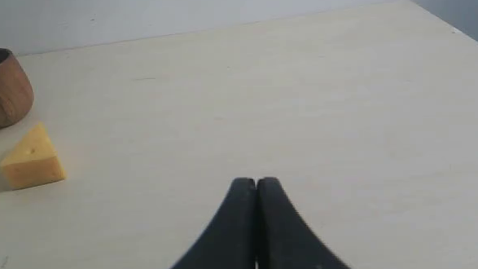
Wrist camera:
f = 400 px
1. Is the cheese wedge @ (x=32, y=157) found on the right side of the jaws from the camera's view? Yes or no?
No
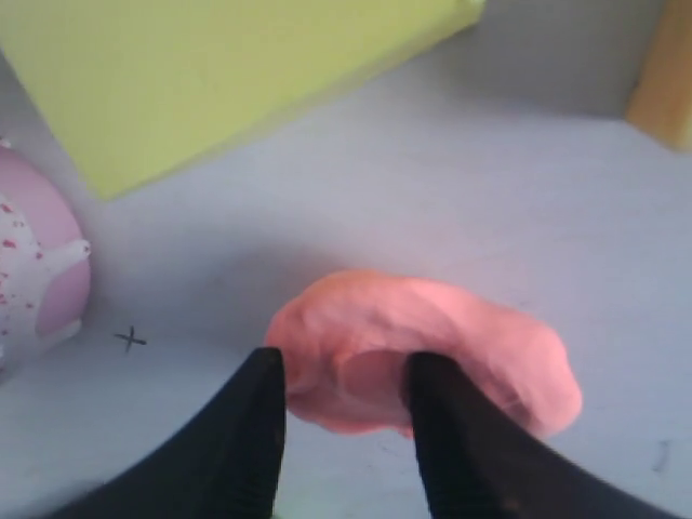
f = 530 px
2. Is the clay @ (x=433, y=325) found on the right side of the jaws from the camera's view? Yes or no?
Yes
